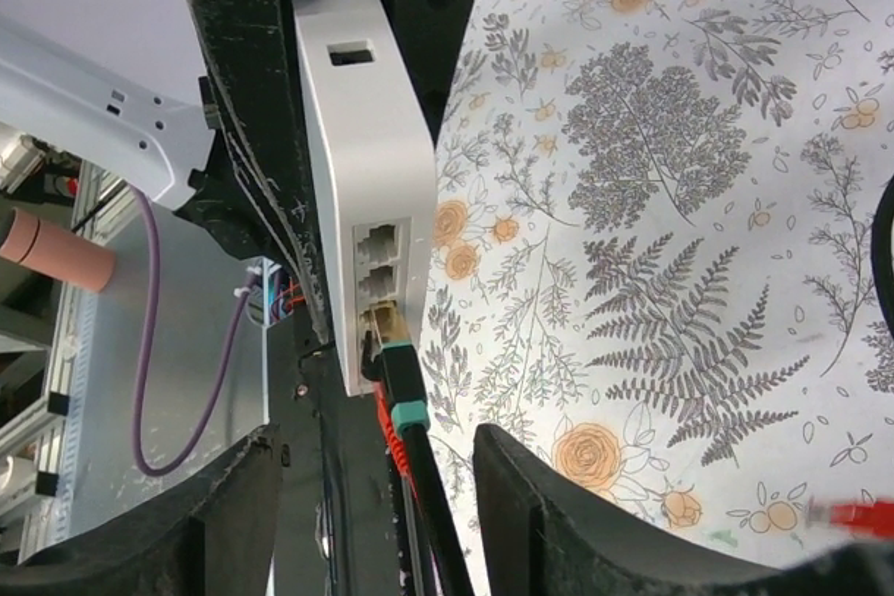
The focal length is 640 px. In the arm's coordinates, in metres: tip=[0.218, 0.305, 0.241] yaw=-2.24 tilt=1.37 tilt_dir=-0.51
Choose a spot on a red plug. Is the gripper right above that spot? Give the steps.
Red plug: pixel (893, 520)
Going straight down, the gripper lands at: (395, 443)
Offset right in the picture ~ 0.089 m
Offset up in the picture ~ 0.003 m
Picture right, in the arm's axes = (cos(yaw), sin(yaw)) = (cos(-2.24), sin(-2.24)) = (-0.620, -0.784)
Picture up, in the arm's axes = (-sin(yaw), cos(yaw)) = (0.784, -0.620)
Move = offset right * picture right + offset up * picture up = 0.089 * (-0.620, -0.784) + 0.003 * (0.784, -0.620) = (-0.053, -0.072) m
Target = tip + move = (0.218, 0.305) + (-0.053, -0.072) = (0.165, 0.233) m
Length of the move = sqrt((-0.053)**2 + (-0.072)**2) = 0.089 m
Lined up (within 0.02 m)? 0.089 >= 0.02, so no
